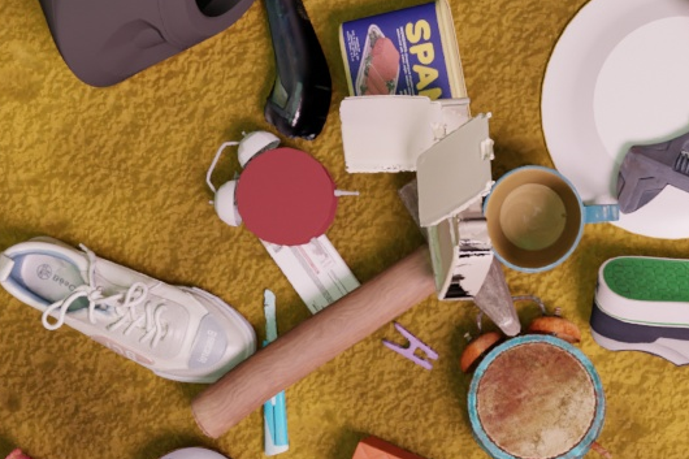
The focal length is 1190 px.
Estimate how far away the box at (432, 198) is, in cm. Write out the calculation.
Edge pixels: (439, 99), (439, 300)
Actual span across the line of sight ≈ 15.1 cm
Span in pixels = 300 − 99 = 201 px
Distance from the camera = focal length × actual span / span in pixels = 1190 × 15.1 / 201 = 89.4 cm
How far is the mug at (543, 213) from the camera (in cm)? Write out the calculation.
Edge pixels: (484, 215), (619, 215)
Actual span across the line of sight ≈ 11.2 cm
Span in pixels = 619 − 484 = 135 px
Distance from the camera = focal length × actual span / span in pixels = 1190 × 11.2 / 135 = 98.7 cm
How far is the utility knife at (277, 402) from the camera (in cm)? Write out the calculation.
Edge pixels: (271, 289), (275, 455)
Actual span across the line of sight ≈ 15.2 cm
Span in pixels = √((275 − 271)² + (455 − 289)²) = 166 px
Distance from the camera = focal length × actual span / span in pixels = 1190 × 15.2 / 166 = 109.0 cm
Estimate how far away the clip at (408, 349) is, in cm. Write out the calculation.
Edge pixels: (385, 340), (434, 368)
Actual span across the line of sight ≈ 5.0 cm
Span in pixels = √((434 − 385)² + (368 − 340)²) = 56 px
Distance from the camera = focal length × actual span / span in pixels = 1190 × 5.0 / 56 = 106.2 cm
